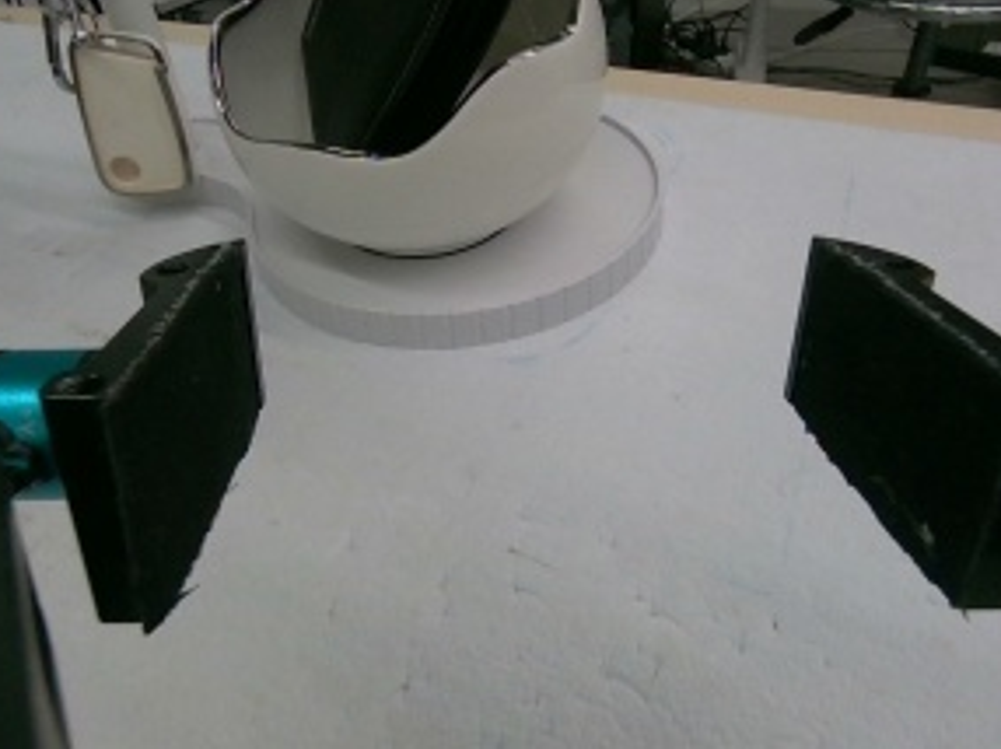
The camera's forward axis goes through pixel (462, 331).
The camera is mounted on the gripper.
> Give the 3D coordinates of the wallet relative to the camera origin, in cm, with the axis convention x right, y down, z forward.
(-1.4, -8.7, 20.1)
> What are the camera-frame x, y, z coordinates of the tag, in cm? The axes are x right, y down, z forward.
(-13.5, -9.8, 30.2)
